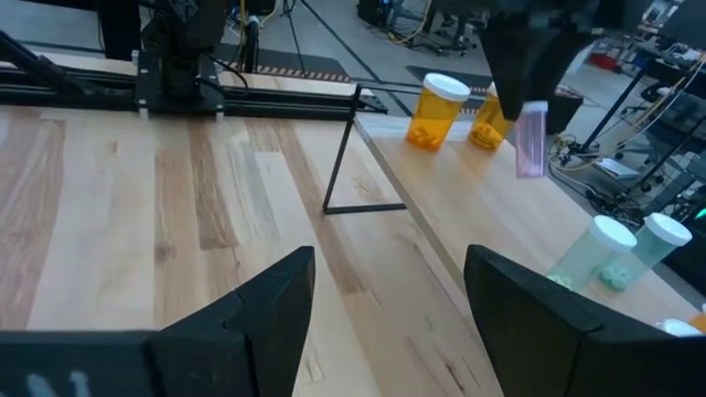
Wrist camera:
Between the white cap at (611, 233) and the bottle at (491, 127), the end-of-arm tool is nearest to the white cap.
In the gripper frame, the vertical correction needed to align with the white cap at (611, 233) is 1.6 inches down.
